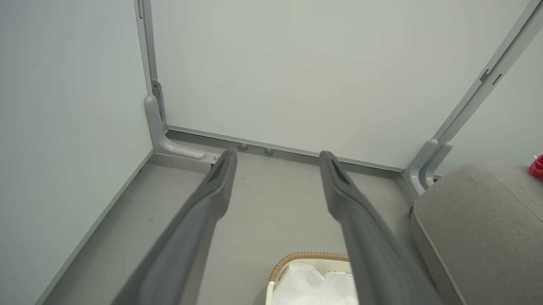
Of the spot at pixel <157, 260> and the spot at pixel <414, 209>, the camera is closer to the spot at pixel <157, 260>.
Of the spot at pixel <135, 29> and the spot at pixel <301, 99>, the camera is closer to the spot at pixel <135, 29>.
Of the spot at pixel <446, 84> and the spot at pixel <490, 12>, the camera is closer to the spot at pixel <490, 12>.
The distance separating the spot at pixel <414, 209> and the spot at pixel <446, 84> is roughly 41 cm.
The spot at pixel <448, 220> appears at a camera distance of 50 cm.
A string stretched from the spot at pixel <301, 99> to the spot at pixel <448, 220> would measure 54 cm.
